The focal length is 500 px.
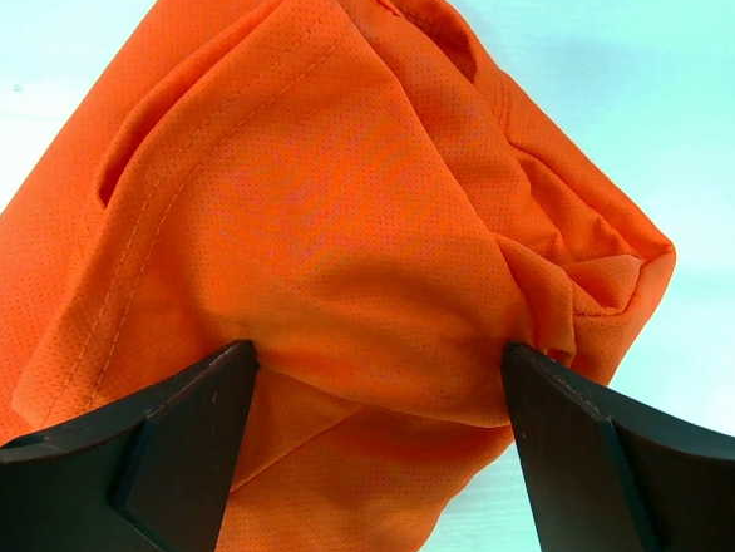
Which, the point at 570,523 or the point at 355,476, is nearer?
the point at 570,523

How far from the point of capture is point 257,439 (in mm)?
137

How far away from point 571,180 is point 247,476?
0.129 meters

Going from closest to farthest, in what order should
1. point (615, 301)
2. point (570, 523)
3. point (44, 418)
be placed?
1. point (570, 523)
2. point (44, 418)
3. point (615, 301)

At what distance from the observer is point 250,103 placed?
130mm

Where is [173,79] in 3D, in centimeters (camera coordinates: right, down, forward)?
(-4.9, -5.0, 12.7)

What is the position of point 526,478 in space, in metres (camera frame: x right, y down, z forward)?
(0.040, 0.051, 0.122)

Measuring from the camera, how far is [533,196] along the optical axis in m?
0.150

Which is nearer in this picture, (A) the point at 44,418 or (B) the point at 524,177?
(A) the point at 44,418

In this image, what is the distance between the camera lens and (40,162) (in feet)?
0.426

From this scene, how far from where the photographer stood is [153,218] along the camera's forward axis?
0.128 meters

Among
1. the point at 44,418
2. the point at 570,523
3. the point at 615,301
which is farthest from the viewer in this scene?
the point at 615,301

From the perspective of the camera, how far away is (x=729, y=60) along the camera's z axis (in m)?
0.174

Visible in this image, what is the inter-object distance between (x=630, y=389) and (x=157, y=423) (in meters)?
0.159

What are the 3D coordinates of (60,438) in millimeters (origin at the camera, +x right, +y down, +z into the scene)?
(-47, 25, 75)

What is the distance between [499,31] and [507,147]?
0.152 ft

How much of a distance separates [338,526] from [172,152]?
0.361ft

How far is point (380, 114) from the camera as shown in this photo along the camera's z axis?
13.3 centimetres

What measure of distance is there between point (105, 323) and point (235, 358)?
33 millimetres

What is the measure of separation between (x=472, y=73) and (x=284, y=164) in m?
0.063

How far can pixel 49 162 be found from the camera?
0.130 metres

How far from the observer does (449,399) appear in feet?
0.448
